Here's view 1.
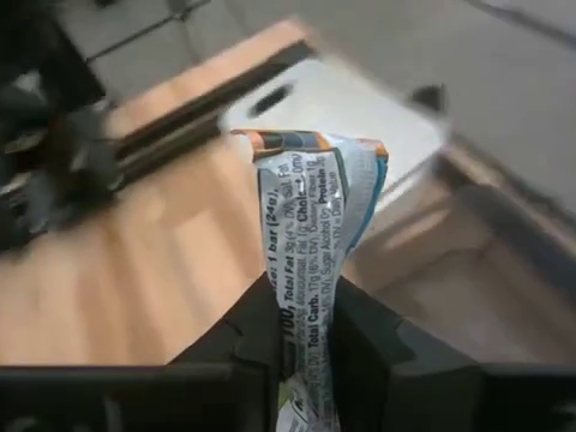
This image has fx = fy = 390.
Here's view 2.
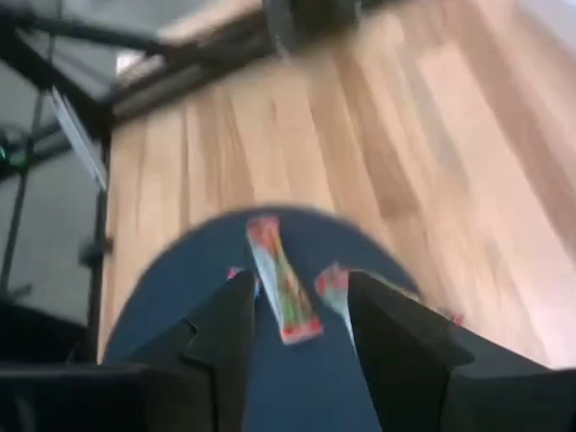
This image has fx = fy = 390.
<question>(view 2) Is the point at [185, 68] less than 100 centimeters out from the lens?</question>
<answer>yes</answer>
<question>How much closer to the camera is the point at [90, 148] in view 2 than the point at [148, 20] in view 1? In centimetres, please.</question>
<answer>199.0</answer>
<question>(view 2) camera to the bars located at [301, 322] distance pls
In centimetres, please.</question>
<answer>36.2</answer>
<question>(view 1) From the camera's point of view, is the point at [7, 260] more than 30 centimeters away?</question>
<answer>yes</answer>
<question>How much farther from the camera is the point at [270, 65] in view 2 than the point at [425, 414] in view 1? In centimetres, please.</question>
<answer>49.3</answer>
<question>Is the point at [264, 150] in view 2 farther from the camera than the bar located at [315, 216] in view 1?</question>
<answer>yes</answer>
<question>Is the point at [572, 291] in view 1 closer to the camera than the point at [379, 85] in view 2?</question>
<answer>yes</answer>
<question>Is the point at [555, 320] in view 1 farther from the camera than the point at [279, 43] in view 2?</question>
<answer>no</answer>
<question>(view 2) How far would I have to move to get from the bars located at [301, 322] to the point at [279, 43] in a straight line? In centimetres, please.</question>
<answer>36.9</answer>
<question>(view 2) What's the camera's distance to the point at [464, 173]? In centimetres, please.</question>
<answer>38.4</answer>
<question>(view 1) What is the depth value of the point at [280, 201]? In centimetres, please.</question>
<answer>8.2</answer>
